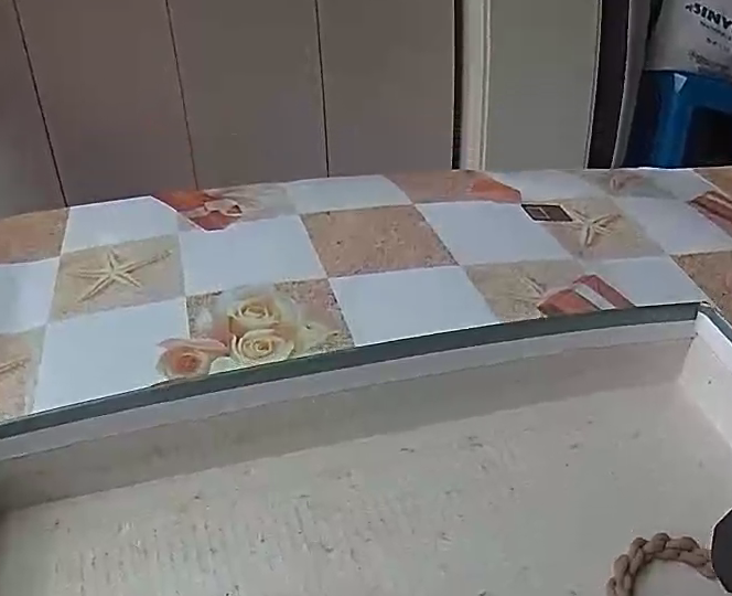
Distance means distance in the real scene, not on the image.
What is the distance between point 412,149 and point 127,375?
135.3 centimetres

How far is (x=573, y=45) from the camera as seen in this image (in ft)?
4.336

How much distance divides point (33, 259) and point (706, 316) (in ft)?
1.033

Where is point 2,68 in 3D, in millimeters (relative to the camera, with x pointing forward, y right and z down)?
(1185, -678, -505)

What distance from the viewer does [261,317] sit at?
0.919 feet

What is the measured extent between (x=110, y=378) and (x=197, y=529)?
8.6cm

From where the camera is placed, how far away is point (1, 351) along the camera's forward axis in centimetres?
25.9

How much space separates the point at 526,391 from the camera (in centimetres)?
23.4

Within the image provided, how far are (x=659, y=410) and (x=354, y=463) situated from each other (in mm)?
123

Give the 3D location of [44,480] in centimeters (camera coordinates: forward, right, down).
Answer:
(18.5, -9.8, 5.4)

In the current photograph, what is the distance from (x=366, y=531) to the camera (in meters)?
0.188

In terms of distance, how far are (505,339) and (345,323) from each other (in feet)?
0.256

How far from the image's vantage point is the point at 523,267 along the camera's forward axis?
326mm

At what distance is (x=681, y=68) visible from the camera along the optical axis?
4.673ft

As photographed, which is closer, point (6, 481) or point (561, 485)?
point (6, 481)

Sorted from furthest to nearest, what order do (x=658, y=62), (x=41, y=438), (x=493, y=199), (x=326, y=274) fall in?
1. (x=658, y=62)
2. (x=493, y=199)
3. (x=326, y=274)
4. (x=41, y=438)

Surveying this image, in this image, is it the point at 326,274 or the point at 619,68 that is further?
the point at 619,68

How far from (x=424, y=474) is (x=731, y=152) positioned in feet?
5.661

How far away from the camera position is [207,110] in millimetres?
1374

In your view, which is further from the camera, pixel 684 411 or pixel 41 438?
pixel 684 411

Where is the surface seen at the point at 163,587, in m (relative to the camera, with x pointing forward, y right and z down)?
(0.167, -0.054, 0.078)

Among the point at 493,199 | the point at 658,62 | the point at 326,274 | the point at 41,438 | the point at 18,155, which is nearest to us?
the point at 41,438

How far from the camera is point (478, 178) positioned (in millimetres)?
414
